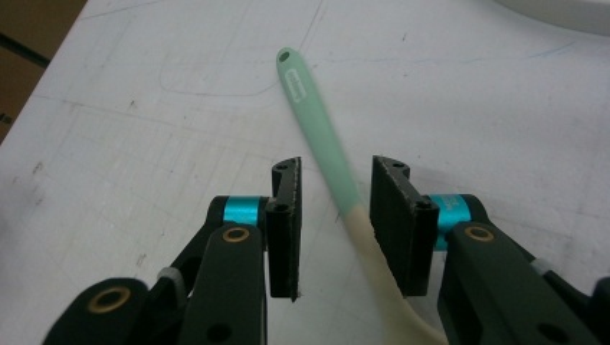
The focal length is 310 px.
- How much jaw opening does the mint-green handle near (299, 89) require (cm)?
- In reality, the mint-green handle near (299, 89) is 1.4 centimeters wide.
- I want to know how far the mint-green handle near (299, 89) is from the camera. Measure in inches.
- From the lens, the mint-green handle near (299, 89) is about 6.5 inches away.
